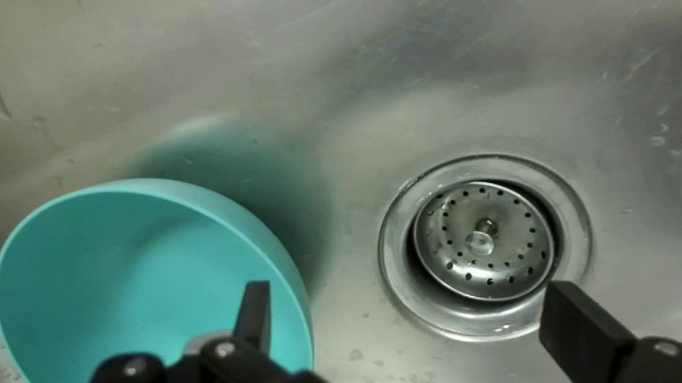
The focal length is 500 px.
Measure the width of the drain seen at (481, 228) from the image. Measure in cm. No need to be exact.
Probably around 8 centimeters.
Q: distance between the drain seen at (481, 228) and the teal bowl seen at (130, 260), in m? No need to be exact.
They're about 0.21 meters apart.
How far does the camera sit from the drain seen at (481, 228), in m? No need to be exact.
About 0.29 meters from the camera.
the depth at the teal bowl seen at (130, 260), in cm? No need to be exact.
I'd say 31 centimeters.
